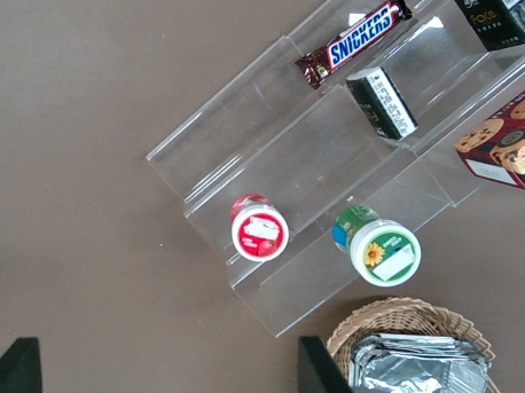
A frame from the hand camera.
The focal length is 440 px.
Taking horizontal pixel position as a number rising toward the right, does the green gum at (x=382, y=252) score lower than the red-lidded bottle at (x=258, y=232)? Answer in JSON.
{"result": "no"}
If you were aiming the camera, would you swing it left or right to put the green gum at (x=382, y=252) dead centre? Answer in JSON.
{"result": "right"}
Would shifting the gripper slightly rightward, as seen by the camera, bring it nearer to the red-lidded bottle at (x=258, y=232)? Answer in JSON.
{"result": "yes"}
